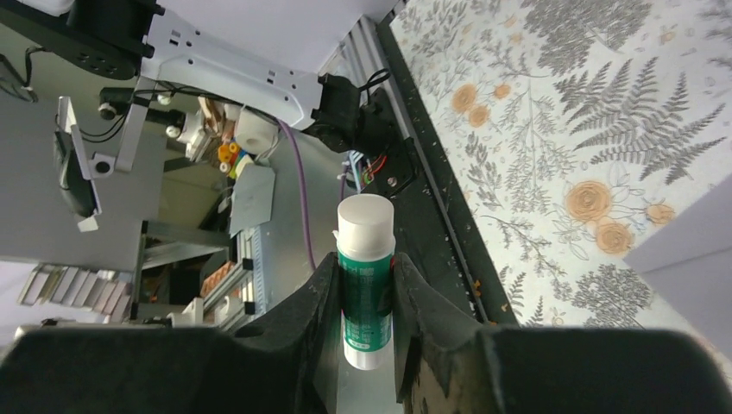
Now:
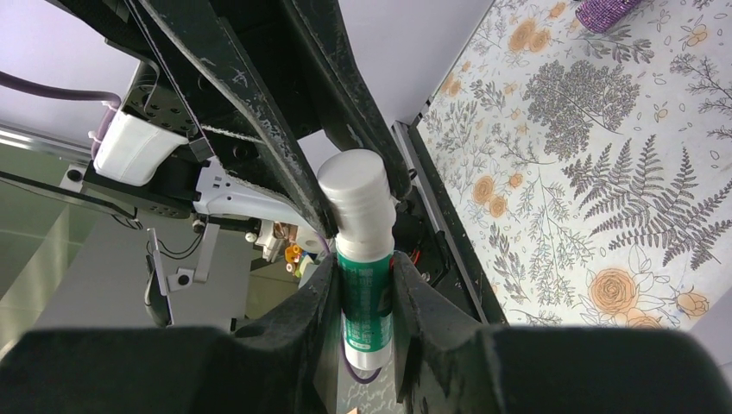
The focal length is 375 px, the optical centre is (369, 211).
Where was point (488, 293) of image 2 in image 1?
[457, 200]
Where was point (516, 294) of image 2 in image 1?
[489, 201]
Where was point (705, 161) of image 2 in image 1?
[700, 87]
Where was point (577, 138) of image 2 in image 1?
[576, 53]
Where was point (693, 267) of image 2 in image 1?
[667, 183]
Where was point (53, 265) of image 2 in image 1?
out of view
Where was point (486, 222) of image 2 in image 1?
[464, 131]
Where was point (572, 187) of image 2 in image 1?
[563, 102]
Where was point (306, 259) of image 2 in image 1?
[244, 159]
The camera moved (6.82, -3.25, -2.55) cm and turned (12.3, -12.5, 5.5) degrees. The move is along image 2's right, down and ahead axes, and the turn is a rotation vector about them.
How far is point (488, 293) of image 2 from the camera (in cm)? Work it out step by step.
In image 1: (457, 200)
Lens distortion: small
With the camera's turn undone = (457, 200) rotated by (-12.3, 12.5, -5.5) degrees = (554, 270)
Disparity in x = 554 - 488 = 66 px
Pixels from centre = 554 - 369 = 185 px
Depth = (focal length * move right - pixels from centre * move ahead) / disparity = (375 * 6.82 - 185 * (-2.55)) / 66 = (2557.5 - (-471.75)) / 66 = 3029.25 / 66 = 45.9 cm
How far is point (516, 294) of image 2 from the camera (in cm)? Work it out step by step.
In image 1: (489, 201)
Lens distortion: small
With the camera's turn undone = (489, 201) rotated by (-12.3, 12.5, -5.5) degrees = (593, 268)
Disparity in x = 593 - 516 = 77 px
Pixels from centre = 593 - 369 = 224 px
Depth = (focal length * move right - pixels from centre * move ahead) / disparity = (375 * 6.82 - 224 * (-2.55)) / 77 = (2557.5 - (-571.2)) / 77 = 3128.7 / 77 = 40.6 cm
